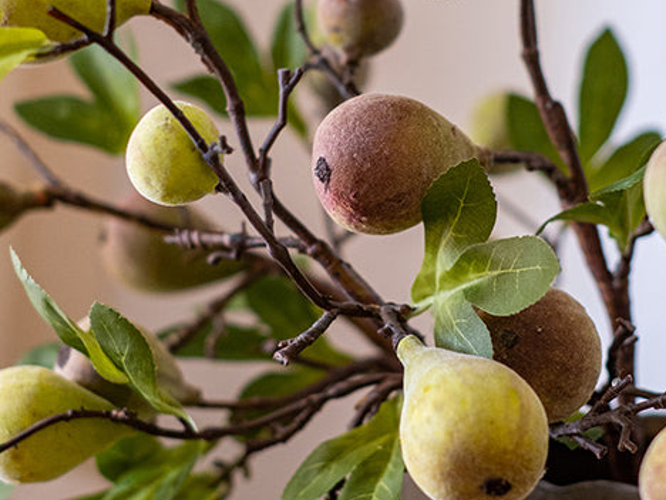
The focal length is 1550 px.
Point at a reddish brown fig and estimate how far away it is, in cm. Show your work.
Position in the image: (383, 160)
Endpoints: (318, 195), (453, 124)
Apparent size = sqrt((453 - 318)^2 + (195 - 124)^2) = 153 px
Real size ≈ 4.5 cm
Distance = focal length * real size / apparent size = 1550 * 4.5 / 153 = 45.6 cm
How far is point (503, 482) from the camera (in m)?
0.39
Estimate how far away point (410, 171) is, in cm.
45.6
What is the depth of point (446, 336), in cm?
45.5
